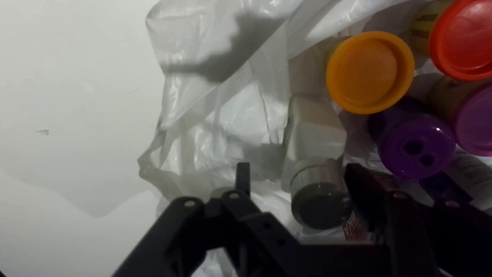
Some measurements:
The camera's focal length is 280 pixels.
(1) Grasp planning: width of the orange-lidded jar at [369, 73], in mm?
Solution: 50 millimetres.
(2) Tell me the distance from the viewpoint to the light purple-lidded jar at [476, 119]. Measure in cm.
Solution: 18 centimetres.
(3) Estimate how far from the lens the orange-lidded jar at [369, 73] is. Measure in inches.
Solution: 7 inches.
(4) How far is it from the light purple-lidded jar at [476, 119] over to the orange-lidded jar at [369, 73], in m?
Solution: 0.08 metres.
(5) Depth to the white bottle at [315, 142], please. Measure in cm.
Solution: 16 centimetres.
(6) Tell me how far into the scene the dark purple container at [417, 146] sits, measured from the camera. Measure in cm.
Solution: 19 centimetres.
